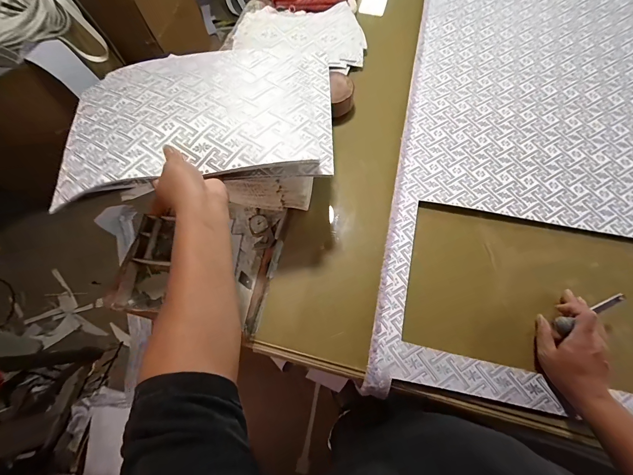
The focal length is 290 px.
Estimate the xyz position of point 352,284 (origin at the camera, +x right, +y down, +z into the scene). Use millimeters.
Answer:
(78, 102, 621)

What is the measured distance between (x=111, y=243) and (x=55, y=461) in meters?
0.97

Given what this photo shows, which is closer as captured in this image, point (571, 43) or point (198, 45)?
point (571, 43)

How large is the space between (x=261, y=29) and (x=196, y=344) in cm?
75.0

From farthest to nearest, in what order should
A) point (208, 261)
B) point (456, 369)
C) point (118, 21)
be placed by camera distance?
point (118, 21) > point (456, 369) > point (208, 261)

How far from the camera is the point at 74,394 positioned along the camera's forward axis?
1288 millimetres

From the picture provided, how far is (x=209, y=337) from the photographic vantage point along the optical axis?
293 mm

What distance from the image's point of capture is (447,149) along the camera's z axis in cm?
60.6

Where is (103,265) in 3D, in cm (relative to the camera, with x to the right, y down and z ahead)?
(-114.8, 15.1, 156.0)

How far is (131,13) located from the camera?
1.44m

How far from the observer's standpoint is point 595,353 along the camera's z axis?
1.346 feet

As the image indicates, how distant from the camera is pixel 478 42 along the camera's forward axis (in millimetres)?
713

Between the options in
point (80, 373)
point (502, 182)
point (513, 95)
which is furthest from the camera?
point (80, 373)

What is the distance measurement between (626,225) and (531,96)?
32.9cm

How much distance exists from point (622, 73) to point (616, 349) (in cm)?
62.7

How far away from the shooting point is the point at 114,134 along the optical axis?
43.1cm

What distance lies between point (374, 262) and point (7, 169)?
1.51m

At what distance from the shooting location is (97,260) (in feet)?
5.11

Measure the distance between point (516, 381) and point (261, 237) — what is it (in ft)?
1.62

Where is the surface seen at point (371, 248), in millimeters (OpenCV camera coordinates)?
(117, 24, 618)

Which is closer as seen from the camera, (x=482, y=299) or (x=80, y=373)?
(x=482, y=299)

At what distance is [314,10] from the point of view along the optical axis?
2.545ft
